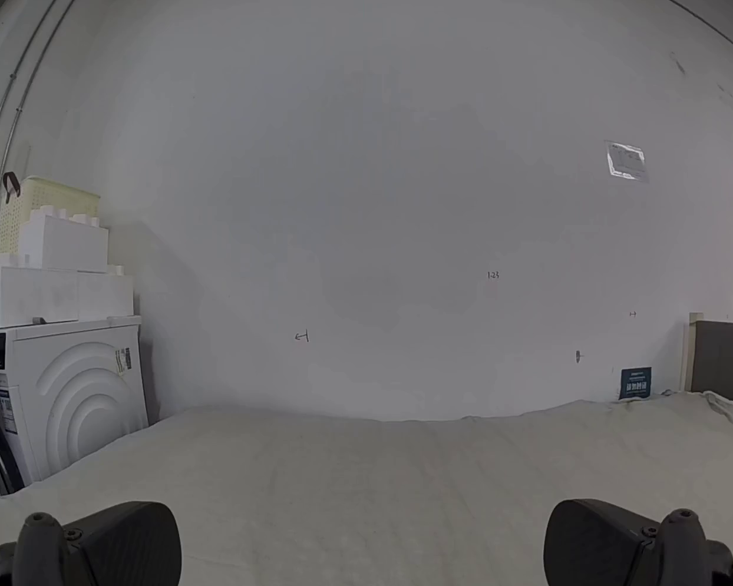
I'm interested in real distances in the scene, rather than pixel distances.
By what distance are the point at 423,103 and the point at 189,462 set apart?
4.382ft

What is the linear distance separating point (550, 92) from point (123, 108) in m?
1.888

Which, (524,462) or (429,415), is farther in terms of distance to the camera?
(429,415)

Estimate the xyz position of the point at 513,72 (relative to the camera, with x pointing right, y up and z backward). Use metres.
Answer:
(0.592, 0.929, -1.115)

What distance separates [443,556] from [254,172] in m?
1.225

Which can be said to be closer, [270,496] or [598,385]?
[270,496]

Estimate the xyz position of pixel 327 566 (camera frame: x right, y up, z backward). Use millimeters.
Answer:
(-52, -352, -333)

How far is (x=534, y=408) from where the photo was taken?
103.4cm

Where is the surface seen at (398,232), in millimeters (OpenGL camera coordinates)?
(105, 201, -1094)

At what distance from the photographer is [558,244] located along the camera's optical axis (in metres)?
1.069

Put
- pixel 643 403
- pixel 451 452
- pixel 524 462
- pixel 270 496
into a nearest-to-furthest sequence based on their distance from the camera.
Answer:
pixel 270 496, pixel 524 462, pixel 451 452, pixel 643 403

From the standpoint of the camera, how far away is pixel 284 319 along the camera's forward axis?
1.096m

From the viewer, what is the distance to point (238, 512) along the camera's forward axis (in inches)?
17.56

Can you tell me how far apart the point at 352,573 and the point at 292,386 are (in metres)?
0.797

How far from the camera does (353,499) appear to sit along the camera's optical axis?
1.668 feet

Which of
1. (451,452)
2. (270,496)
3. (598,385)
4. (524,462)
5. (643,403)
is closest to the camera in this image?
(270,496)

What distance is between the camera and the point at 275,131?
1.134 meters

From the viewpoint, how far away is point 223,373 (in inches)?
43.23

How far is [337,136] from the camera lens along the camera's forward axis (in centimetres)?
112.2

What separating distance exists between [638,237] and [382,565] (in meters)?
1.422

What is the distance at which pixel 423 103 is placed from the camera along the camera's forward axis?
44.01 inches

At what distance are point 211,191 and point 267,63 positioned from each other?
59.8 centimetres

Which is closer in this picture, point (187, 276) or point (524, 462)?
point (524, 462)
